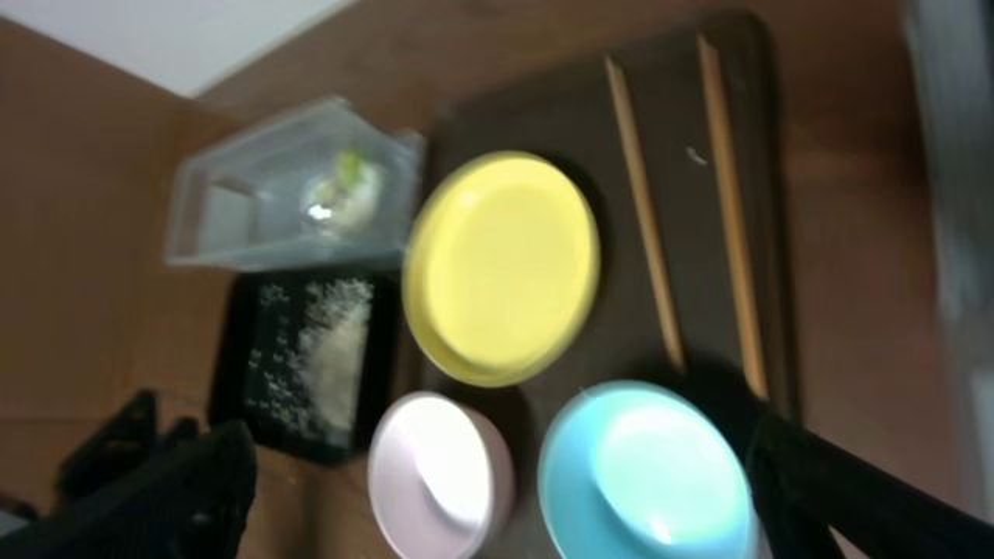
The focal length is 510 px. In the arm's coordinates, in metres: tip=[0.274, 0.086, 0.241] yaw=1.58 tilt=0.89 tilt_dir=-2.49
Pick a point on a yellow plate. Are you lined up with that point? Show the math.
Yellow plate: at (502, 264)
Where the gripper would land if it went straight down: (750, 422)
Error right in the picture ≈ -0.174 m
Error up in the picture ≈ 0.122 m
Picture right, in the arm's axes = (cos(yaw), sin(yaw)) = (cos(1.58), sin(1.58)) = (-0.009, 1.000)
Picture up, in the arm's axes = (-sin(yaw), cos(yaw)) = (-1.000, -0.009)
Move = error right * picture right + error up * picture up = -0.174 * (-0.009, 1.000) + 0.122 * (-1.000, -0.009) = (-0.120, -0.175) m
New position = tip + move = (0.274, 0.086) + (-0.120, -0.175) = (0.154, -0.089) m
Length of the move = sqrt((-0.120)^2 + (-0.175)^2) = 0.212 m
Lined up (within 0.02 m)? 0.212 >= 0.02, so no
